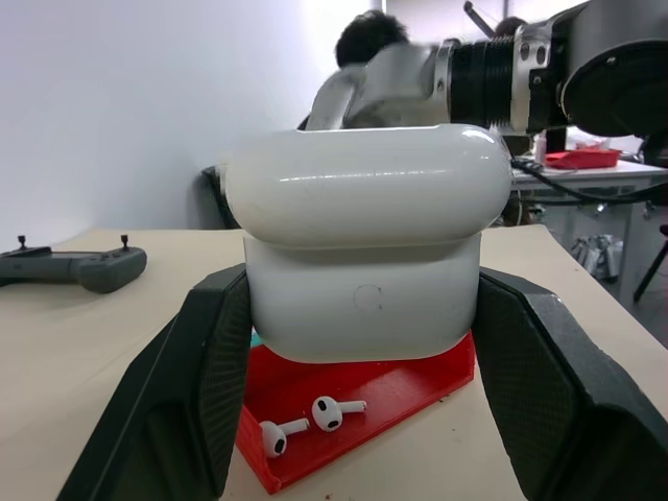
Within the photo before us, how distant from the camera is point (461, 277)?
83 mm

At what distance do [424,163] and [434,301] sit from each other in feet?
0.092

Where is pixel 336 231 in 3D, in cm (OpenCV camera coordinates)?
(0.1, -0.4, 7.5)

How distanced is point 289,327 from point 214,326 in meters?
0.020

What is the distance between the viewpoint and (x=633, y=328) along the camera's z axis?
1.234ft

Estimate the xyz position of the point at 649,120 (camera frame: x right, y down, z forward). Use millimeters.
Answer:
(167, -70, 214)

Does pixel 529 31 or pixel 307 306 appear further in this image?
pixel 529 31

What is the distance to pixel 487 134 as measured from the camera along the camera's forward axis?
79 mm

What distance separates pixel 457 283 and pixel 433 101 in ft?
0.624

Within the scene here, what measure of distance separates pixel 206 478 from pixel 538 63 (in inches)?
9.94

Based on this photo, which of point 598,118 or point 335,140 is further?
point 598,118

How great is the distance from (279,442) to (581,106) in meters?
0.249

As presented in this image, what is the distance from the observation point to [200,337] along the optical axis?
67 millimetres

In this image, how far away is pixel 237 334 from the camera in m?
0.081

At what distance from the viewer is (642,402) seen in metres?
0.057

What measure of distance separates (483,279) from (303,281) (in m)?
0.039

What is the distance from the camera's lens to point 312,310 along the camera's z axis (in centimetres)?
8.4

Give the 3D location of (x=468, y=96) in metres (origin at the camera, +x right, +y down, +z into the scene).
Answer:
(0.079, -0.092, 0.239)

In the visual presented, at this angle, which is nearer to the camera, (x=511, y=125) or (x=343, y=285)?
(x=343, y=285)

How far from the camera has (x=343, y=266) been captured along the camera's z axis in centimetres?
8.3

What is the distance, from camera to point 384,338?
86 mm
